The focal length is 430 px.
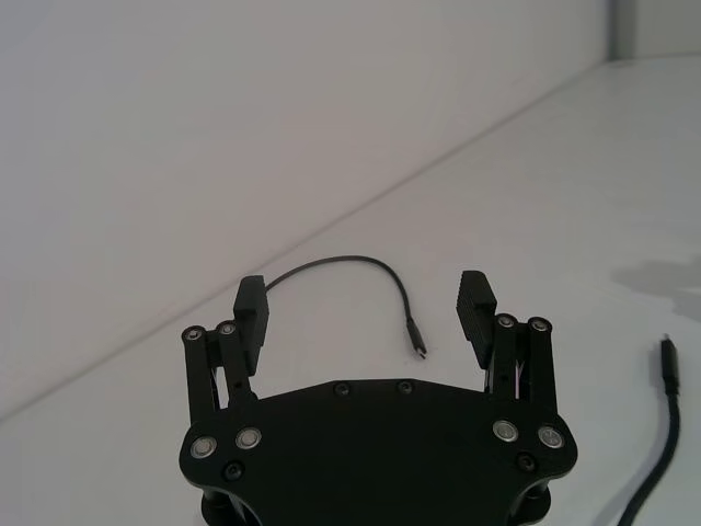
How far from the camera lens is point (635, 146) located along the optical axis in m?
0.575

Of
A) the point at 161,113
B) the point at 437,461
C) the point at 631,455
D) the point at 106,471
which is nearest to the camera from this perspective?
the point at 437,461

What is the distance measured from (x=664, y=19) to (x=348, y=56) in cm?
74.1

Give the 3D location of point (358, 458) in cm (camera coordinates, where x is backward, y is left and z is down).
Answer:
(-9.7, -0.2, 4.4)

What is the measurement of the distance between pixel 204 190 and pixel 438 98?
0.382m

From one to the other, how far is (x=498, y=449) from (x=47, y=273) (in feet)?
1.464

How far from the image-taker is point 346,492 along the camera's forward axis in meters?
0.090

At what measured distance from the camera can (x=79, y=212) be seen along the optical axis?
404mm

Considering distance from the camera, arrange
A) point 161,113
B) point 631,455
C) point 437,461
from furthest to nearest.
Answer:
1. point 161,113
2. point 631,455
3. point 437,461

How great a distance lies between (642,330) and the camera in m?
0.308

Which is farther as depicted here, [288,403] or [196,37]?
[196,37]

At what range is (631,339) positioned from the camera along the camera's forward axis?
304mm

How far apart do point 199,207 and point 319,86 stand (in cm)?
20.2

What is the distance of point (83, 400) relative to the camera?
15.61 inches

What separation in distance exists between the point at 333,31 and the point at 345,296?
1.049 ft

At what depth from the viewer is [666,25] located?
0.854 metres

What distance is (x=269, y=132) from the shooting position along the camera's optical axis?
1.605ft

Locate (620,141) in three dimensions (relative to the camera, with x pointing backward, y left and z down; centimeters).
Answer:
(-59.6, -37.8, -17.1)

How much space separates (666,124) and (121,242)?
73.6 centimetres

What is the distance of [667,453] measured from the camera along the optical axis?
0.234 m

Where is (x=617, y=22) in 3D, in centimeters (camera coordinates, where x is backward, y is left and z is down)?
(-90.7, -57.0, -51.5)

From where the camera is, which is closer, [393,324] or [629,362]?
[629,362]

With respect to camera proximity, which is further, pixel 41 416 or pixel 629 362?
pixel 41 416
